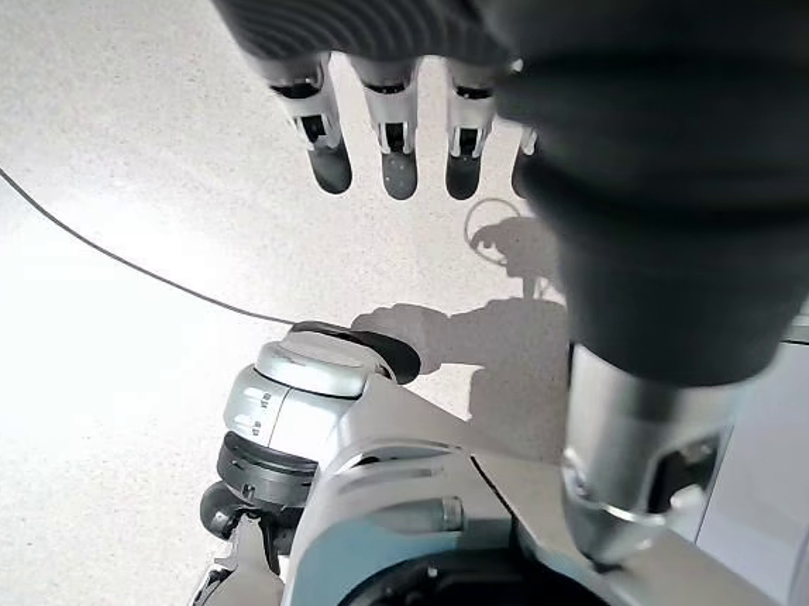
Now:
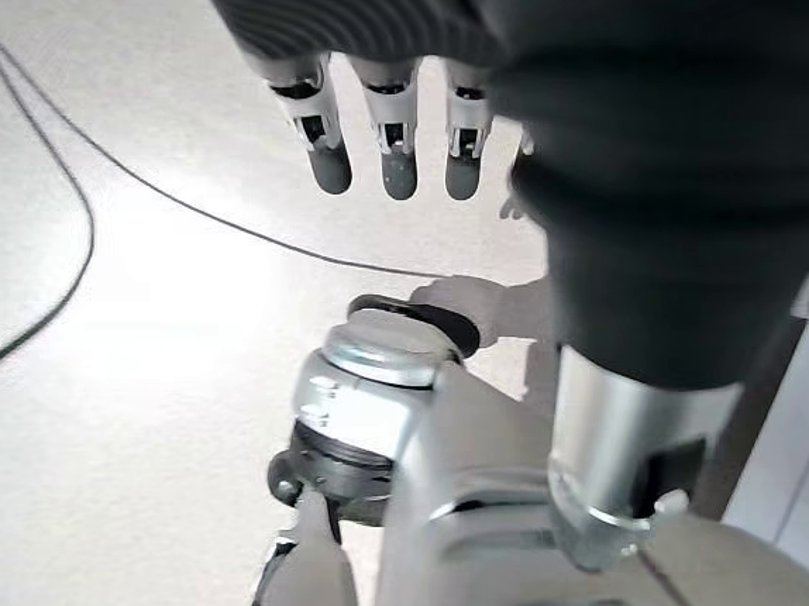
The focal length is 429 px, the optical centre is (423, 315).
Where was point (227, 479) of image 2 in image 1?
[155, 515]
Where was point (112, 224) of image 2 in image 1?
[40, 250]
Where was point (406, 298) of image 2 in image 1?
[347, 325]
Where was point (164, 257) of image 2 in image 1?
[95, 283]
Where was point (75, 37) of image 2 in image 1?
[13, 66]
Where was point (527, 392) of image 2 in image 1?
[472, 416]
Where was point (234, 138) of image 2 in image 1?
[175, 168]
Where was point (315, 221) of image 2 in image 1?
[255, 250]
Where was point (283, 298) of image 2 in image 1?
[221, 324]
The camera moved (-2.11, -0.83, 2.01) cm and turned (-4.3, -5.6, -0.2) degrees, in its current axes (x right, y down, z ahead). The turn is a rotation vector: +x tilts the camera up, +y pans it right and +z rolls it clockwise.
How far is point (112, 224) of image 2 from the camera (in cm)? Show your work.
Match in image 1: (40, 250)
Lens distortion: small
Corrected for the turn = (40, 250) rotated by (4.3, 5.6, 0.2) degrees = (105, 222)
Disparity in x = 105 - 112 = -7 px, too small to triangulate
Depth by eye ≈ 46.5 cm
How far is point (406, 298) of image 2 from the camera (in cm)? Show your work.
Match in image 1: (347, 325)
Lens distortion: small
Corrected for the turn = (347, 325) rotated by (4.3, 5.6, 0.2) degrees = (390, 293)
Disparity in x = 390 - 406 = -16 px
Pixels from centre = 390 - 423 = -33 px
Depth = (focal length * move right - pixels from centre * move ahead) / disparity = (429 * (-2.11) - (-33) * 2.01) / (-16) = (-905.19 - (-66.33)) / (-16) = -838.86 / (-16) = 52.4 cm
